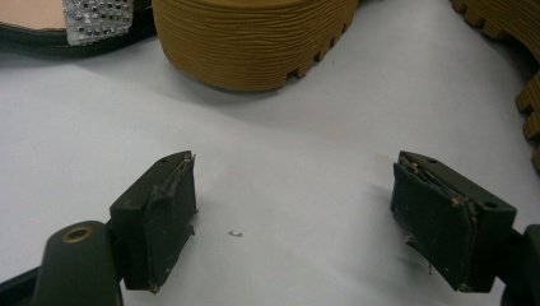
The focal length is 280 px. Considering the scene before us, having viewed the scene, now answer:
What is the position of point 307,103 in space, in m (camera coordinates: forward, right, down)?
(0.137, 0.019, -0.024)

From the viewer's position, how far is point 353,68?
152 millimetres

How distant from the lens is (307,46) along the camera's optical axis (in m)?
0.132

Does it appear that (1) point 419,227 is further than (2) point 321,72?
No

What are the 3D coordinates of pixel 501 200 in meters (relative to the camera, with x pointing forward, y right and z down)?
(0.061, 0.051, 0.011)

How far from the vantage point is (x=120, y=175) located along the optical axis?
11.4 centimetres

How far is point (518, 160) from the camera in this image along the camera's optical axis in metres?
0.118

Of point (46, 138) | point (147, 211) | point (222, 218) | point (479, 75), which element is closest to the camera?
point (147, 211)

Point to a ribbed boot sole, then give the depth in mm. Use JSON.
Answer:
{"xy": [255, 38], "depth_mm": 115}

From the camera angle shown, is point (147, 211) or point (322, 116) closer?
point (147, 211)

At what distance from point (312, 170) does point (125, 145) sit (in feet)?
0.272

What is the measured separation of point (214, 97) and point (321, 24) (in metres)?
0.063

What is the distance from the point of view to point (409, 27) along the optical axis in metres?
0.174

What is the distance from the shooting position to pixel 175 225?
74mm

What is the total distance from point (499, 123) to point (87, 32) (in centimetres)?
20.9

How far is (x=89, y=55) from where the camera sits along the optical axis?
16.0 cm

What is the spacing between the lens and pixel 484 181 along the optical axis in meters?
0.112

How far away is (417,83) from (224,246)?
0.126 metres
